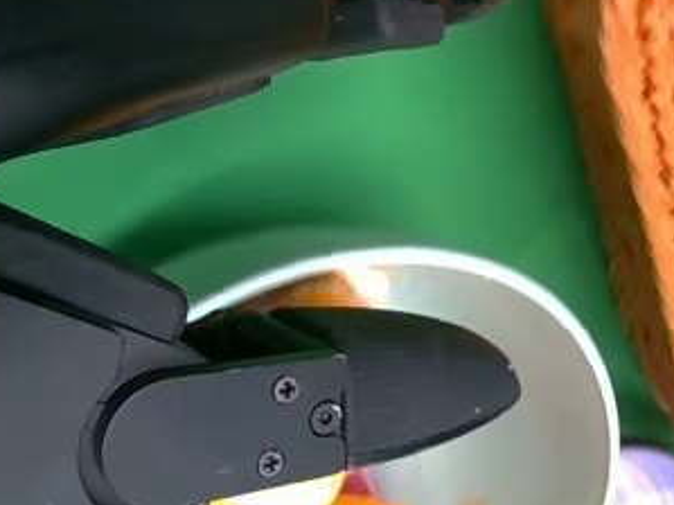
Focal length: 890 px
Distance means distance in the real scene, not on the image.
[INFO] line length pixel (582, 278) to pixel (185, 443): 0.27 meters
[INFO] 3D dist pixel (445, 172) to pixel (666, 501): 0.23 meters
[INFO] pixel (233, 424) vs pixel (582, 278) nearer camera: Pixel (233, 424)
